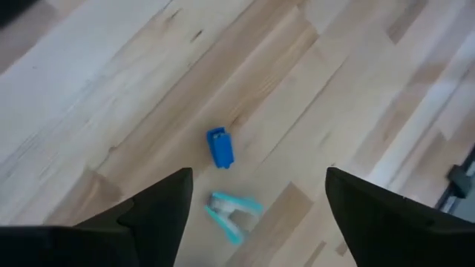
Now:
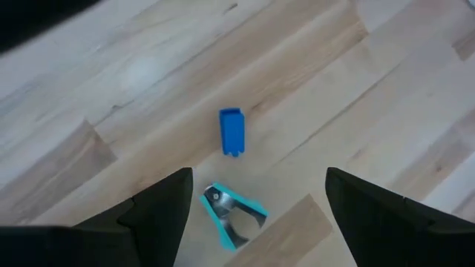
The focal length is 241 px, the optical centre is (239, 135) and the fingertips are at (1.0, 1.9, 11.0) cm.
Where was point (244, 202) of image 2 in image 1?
[240, 203]
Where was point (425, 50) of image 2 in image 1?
[366, 40]
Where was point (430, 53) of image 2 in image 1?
[369, 42]
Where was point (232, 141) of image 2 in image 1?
[223, 157]
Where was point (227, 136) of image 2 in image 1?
[218, 154]
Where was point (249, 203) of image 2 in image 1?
[244, 202]
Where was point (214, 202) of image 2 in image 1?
[216, 208]
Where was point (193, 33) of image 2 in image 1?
[168, 64]
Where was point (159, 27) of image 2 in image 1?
[135, 66]
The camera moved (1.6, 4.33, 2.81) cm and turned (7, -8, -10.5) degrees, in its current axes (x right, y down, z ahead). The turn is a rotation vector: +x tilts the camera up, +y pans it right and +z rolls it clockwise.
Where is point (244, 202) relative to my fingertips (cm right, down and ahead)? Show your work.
Match in image 1: (240, 203)
Lens distortion: small
Without the rotation = (240, 203) rotated by (-7, 8, 10.5) degrees = (259, 239)
Parallax in y = 239 - 202 = 37 px
Pixels from centre = 239 - 135 = 104 px
Depth = (focal length * move down - pixels from centre * move ahead) / parallax = (241 * 4.33 - 104 * 2.81) / 37 = (1043.53 - 292.24) / 37 = 751.29 / 37 = 20.3 cm
Right of the camera = (x - centre x) * depth / focal length = (244 - 239) * 20.3 / 241 = 0.4 cm
Down from the camera = (y - centre y) * depth / focal length = (202 - 135) * 20.3 / 241 = 5.6 cm
Offset = (right, down, depth) - fingertips = (0.4, 5.6, 20.3) - (1.0, 1.9, 11.0) = (-0.6, 3.7, 9.3) cm
Would closing now pinch that exact spot? no
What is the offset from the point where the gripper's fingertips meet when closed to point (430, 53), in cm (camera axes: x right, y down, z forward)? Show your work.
Match in image 1: (369, 42)
Lens distortion: small
Without the rotation = (369, 42) rotated by (-7, 8, 10.5) degrees = (424, 97)
Parallax in y = 97 - 53 = 44 px
Pixels from centre = 97 - 135 = -38 px
Depth = (focal length * move down - pixels from centre * move ahead) / parallax = (241 * 4.33 - (-38) * 2.81) / 44 = (1043.53 - (-106.78)) / 44 = 1150.31 / 44 = 26.1 cm
Right of the camera ~ 21.0 cm
Down from the camera ~ -9.1 cm
Offset = (right, down, depth) - fingertips = (21.0, -9.1, 26.1) - (1.0, 1.9, 11.0) = (20.0, -11.0, 15.1) cm
Would closing now pinch that exact spot? no
